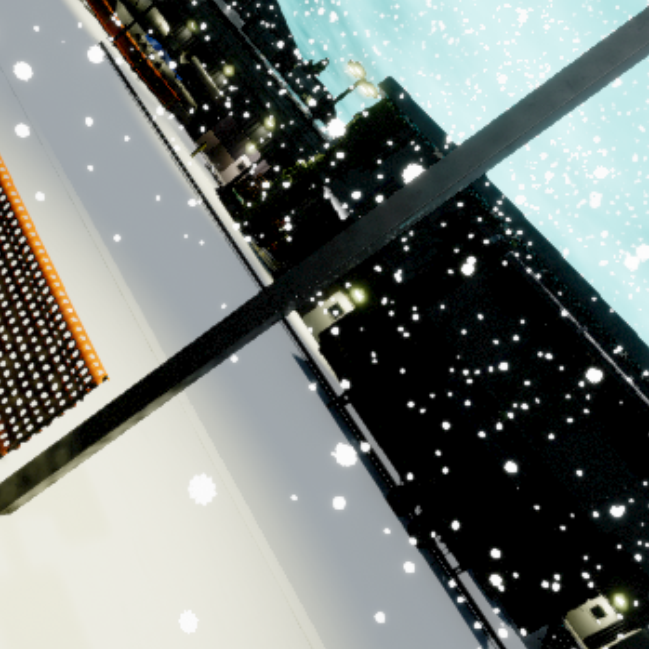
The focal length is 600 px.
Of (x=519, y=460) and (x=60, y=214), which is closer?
(x=60, y=214)

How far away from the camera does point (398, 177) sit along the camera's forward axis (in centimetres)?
3024

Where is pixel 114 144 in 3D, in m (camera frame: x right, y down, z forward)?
(-6.51, -5.58, 17.34)

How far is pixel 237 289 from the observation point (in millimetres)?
20527

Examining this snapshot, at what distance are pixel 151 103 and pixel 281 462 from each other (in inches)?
1079

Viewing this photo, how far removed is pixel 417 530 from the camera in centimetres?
2006

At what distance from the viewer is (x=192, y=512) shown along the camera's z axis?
6715mm

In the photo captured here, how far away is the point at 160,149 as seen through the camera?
25887 millimetres

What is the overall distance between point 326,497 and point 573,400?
54.4 feet

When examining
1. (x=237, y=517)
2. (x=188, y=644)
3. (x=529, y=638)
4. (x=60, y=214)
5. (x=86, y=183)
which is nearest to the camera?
(x=188, y=644)

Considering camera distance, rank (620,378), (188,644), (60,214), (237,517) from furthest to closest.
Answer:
1. (620,378)
2. (60,214)
3. (237,517)
4. (188,644)

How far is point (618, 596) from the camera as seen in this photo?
37319mm

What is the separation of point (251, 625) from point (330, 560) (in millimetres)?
4898

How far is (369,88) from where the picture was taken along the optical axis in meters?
31.1

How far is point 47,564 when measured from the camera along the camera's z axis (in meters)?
4.12

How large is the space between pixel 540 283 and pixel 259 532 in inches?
827

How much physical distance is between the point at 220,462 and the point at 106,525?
10.8ft

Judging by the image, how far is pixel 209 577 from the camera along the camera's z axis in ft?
20.4

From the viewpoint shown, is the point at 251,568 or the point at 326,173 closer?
the point at 251,568

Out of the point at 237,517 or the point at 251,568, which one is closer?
the point at 251,568

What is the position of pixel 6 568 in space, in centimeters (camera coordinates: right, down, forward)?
(-214, 164, 377)

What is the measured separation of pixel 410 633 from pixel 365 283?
732 inches

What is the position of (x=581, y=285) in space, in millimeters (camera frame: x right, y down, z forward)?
(10191, -1669, 26428)
